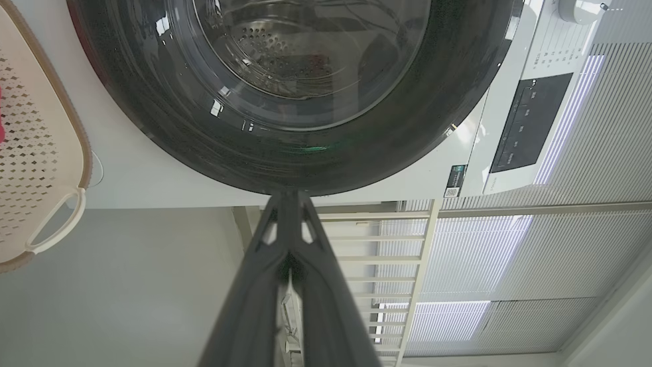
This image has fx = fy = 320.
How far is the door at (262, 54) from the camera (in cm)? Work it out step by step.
Real size ≈ 45.0 cm
Edge pixels: (90, 54), (505, 54)
Size in the image = 505 − 90 = 415 px
Distance = focal length × real size ÷ size in the image = 320 × 45.0 ÷ 415 = 34.7 cm
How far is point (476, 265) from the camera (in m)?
2.01
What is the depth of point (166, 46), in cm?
37.2
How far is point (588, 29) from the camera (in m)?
0.35
